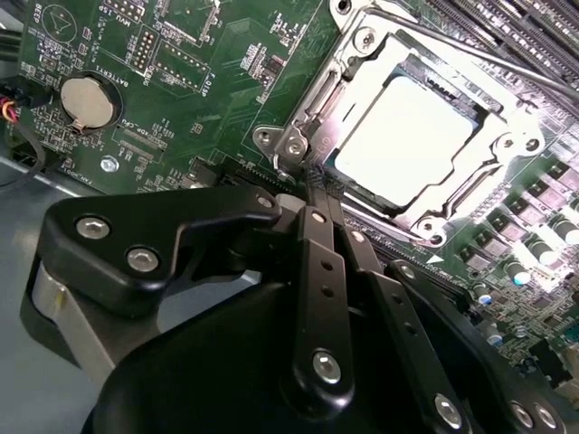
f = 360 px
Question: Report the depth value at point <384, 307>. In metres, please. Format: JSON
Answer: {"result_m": 0.087}

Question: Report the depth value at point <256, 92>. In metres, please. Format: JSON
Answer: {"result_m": 0.139}

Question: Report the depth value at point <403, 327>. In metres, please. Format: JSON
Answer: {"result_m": 0.081}

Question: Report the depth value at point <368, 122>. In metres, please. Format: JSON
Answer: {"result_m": 0.135}

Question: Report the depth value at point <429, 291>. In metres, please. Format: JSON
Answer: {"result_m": 0.111}

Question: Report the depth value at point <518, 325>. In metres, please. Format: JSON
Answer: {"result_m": 0.197}

